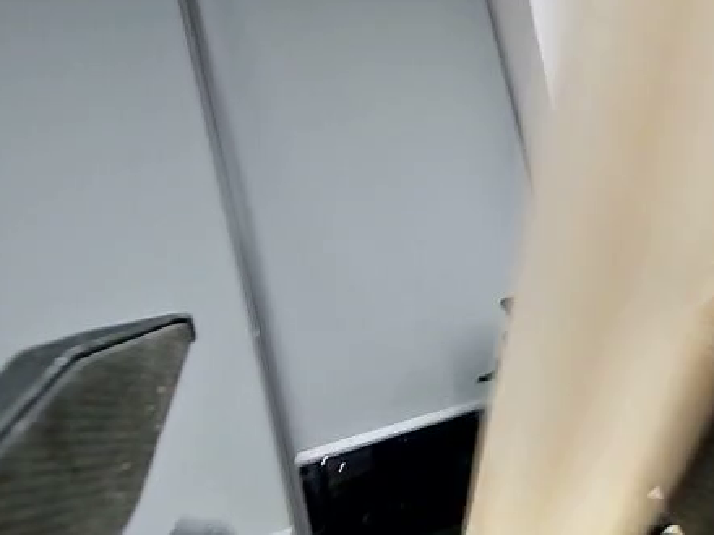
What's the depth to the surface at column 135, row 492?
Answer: 7.6 centimeters
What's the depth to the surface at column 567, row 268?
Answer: 6.8 centimeters
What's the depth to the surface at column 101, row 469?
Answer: 7.0 centimeters
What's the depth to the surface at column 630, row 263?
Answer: 6.3 centimeters
